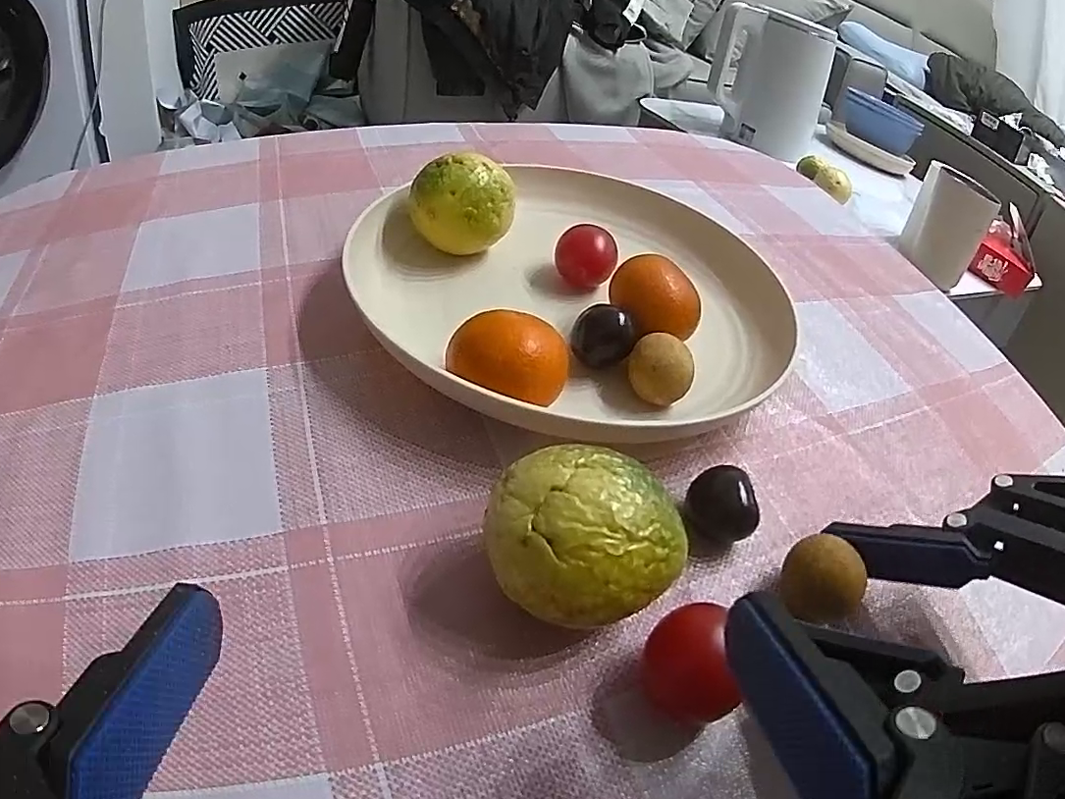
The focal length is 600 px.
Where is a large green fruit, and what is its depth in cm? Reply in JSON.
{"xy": [583, 549], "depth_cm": 13.4}
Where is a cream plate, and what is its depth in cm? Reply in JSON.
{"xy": [762, 329], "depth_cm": 25.1}
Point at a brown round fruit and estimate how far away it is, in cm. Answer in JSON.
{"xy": [823, 577], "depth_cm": 14.5}
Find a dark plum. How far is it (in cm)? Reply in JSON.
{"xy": [721, 504], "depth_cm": 17.5}
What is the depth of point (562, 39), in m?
1.003
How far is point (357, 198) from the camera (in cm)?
33.4
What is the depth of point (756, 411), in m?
0.231
